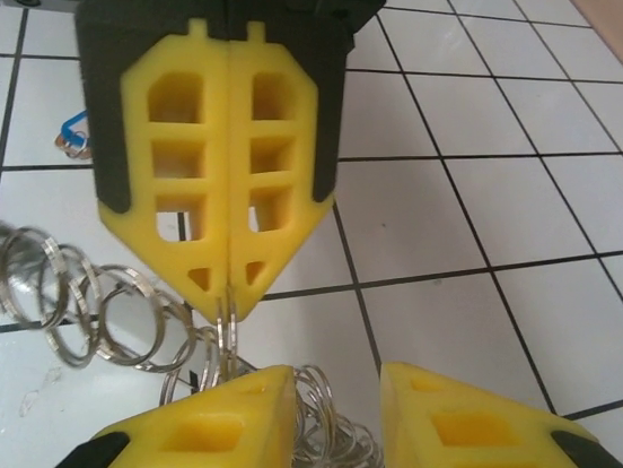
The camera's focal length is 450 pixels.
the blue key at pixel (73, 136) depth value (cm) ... 29
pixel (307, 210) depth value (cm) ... 10
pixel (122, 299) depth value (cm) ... 24
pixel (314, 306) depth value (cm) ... 26
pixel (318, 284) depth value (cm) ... 27
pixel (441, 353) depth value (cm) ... 26
